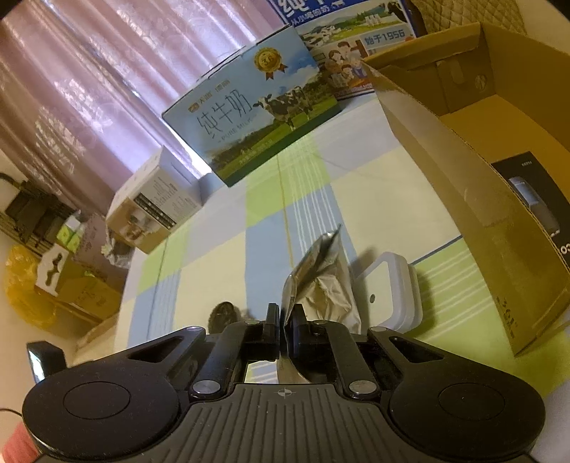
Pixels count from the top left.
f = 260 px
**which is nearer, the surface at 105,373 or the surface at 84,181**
surface at 105,373

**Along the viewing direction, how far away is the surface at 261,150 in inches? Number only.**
18.7

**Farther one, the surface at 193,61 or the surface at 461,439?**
surface at 193,61

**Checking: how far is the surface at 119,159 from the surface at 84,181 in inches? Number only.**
12.9

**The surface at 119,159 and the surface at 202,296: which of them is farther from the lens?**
surface at 119,159

